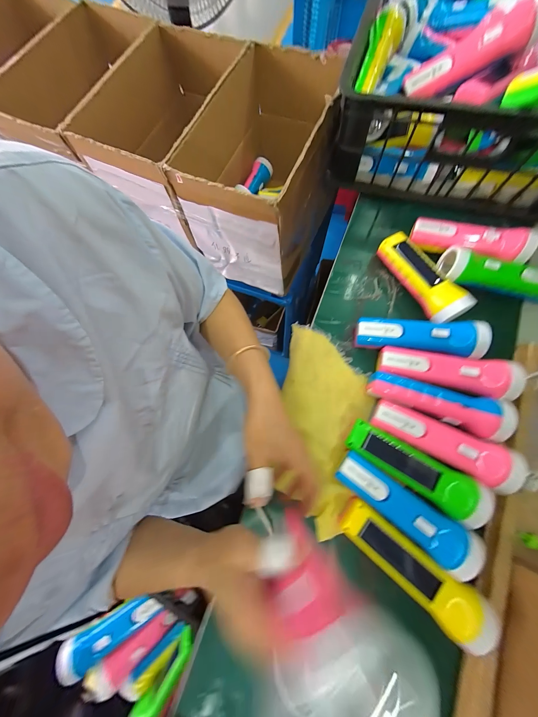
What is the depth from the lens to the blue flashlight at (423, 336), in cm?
33.4
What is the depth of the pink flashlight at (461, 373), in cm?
31.8
